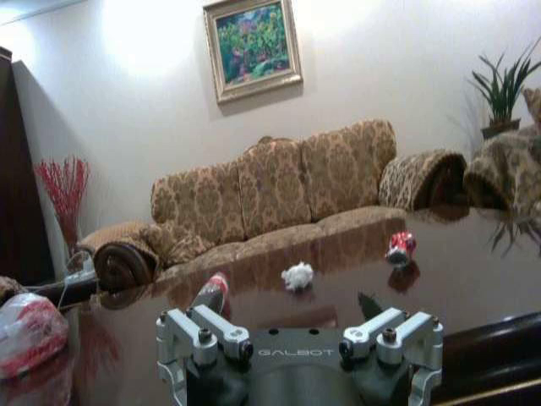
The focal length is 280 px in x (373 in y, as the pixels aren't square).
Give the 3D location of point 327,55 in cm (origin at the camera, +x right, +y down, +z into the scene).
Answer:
(48.7, -101.5, 243.3)

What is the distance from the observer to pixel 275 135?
2.48 metres

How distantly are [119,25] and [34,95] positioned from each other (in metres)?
0.93

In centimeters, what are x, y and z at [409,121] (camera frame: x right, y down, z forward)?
(122.6, -57.8, 244.2)

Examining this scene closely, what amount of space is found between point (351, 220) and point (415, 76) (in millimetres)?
1398

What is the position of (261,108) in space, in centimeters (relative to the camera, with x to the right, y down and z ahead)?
(-10.1, -66.7, 246.9)

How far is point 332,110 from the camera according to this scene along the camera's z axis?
245.6 centimetres

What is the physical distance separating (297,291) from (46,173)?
2536mm

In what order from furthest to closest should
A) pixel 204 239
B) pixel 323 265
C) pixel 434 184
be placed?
pixel 204 239, pixel 434 184, pixel 323 265

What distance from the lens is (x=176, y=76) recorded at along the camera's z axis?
2.46 meters

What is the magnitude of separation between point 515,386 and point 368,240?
0.55 meters

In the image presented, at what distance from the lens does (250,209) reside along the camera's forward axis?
7.104ft

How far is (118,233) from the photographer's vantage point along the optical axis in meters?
2.09

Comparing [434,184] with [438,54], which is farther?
[438,54]

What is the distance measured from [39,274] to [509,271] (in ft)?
10.33

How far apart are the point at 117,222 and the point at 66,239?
0.40 meters

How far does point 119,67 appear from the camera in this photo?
2.46 metres

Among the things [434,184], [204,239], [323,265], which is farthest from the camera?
[204,239]

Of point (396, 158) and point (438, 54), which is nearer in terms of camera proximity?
point (396, 158)

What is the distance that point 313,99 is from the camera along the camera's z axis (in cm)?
245.6

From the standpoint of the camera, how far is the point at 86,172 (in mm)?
2518

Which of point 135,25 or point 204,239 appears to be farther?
point 135,25

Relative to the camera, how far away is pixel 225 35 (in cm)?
241.6
